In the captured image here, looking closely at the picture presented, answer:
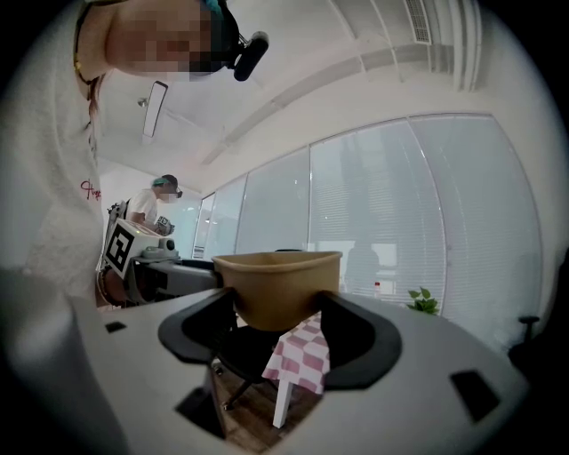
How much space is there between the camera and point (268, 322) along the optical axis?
0.073 m

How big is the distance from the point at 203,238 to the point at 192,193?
4.535 ft

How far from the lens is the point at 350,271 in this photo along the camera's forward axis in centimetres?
92.1

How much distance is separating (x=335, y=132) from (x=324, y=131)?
15.1 centimetres

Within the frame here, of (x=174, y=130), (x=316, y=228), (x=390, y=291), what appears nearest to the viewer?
(x=390, y=291)

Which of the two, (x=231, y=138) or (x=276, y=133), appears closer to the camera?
(x=276, y=133)

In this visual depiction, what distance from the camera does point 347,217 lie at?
1.017m

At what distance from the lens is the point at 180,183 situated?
2867 mm

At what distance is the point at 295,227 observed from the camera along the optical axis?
1.290 metres

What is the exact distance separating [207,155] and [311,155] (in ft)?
9.501

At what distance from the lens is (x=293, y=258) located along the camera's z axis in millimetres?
155

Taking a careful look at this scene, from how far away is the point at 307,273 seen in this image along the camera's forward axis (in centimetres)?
7.8

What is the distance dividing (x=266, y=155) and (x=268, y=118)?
956 millimetres

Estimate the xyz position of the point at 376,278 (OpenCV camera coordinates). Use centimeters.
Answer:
(67.5, 36.4, 79.7)

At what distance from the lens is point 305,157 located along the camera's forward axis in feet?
4.538

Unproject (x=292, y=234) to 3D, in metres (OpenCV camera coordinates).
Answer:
(0.110, 0.070, 1.301)

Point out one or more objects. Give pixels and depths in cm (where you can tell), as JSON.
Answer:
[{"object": "counter", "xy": [302, 354]}, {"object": "small green plant", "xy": [422, 303]}, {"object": "brown container", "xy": [278, 277], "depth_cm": 7.1}]

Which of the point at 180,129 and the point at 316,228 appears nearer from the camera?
the point at 316,228
